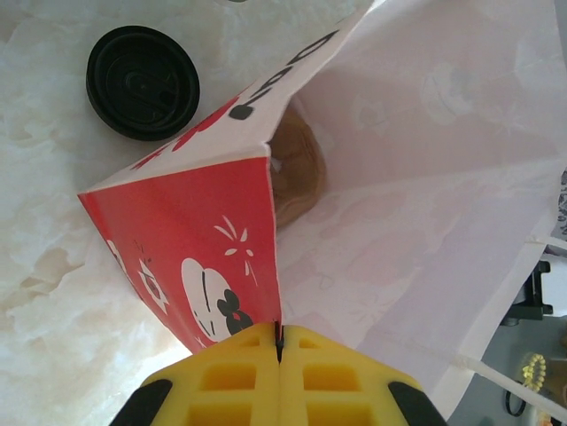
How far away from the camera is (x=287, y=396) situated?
0.060 meters

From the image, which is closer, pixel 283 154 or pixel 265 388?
pixel 265 388

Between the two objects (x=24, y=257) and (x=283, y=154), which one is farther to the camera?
(x=283, y=154)

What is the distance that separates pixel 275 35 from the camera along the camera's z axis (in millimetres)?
397

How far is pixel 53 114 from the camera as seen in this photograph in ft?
0.937

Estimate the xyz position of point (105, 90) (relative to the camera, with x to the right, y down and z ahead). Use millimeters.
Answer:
(-138, -101, 278)

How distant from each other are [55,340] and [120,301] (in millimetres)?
56

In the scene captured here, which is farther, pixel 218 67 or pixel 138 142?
pixel 218 67

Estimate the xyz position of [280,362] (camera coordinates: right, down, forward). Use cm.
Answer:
(0.1, 3.0, 7.2)

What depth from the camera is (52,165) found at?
28.4 cm

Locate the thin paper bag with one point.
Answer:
[196,232]

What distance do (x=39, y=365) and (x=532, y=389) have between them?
80.3cm

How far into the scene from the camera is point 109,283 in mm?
303

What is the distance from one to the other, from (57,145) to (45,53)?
0.250 ft

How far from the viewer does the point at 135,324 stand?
1.024ft

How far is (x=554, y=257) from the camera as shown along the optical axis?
14.52 inches

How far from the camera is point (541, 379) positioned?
67.4cm

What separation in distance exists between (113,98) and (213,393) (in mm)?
284
